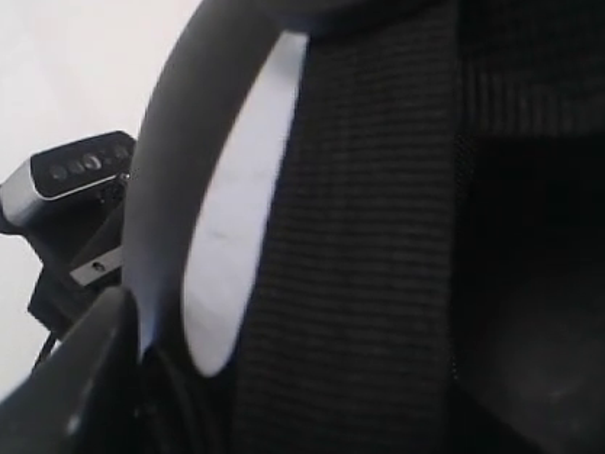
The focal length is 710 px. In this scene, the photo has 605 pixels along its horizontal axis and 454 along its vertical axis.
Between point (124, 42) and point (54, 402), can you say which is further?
point (124, 42)

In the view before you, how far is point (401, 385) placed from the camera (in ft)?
0.24

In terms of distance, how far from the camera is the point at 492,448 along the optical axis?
0.08m

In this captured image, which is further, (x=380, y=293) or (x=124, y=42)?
(x=124, y=42)

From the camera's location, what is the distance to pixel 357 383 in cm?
7.3

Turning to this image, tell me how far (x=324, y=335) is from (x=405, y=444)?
1.2 cm

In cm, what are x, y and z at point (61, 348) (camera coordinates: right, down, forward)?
(-3.2, 1.6, 9.4)

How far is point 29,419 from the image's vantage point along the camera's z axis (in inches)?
3.06

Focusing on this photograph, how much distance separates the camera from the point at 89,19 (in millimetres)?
823

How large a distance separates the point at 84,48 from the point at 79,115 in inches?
3.36

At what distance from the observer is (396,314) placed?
0.07 m

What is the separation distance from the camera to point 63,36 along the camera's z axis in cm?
81.4

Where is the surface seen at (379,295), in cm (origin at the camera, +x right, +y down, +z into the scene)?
(0.8, 0.7, 7.4)

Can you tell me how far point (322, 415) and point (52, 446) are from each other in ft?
0.09

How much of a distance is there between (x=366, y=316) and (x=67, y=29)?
2.733ft

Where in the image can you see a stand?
[70,173]

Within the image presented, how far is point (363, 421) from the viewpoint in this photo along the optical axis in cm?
7.3

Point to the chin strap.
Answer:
[360, 269]
